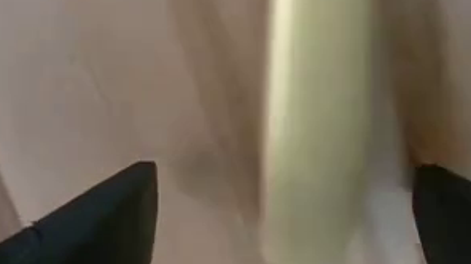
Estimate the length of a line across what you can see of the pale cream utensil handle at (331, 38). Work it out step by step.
Actual size ≈ 2.0 cm
Endpoints: (271, 35), (371, 41)
Apparent size = √((371 − 271)² + (41 − 35)²) = 100 px
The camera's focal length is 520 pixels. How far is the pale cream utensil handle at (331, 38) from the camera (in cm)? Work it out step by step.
Distance from the camera = focal length × actual size / apparent size = 520 × 2.0 / 100 = 10.4 cm
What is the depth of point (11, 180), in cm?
11.5
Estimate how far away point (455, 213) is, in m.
0.088
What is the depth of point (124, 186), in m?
0.093
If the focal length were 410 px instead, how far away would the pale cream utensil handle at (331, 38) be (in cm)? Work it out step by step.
Distance from the camera = focal length × actual size / apparent size = 410 × 2.0 / 100 = 8.2 cm
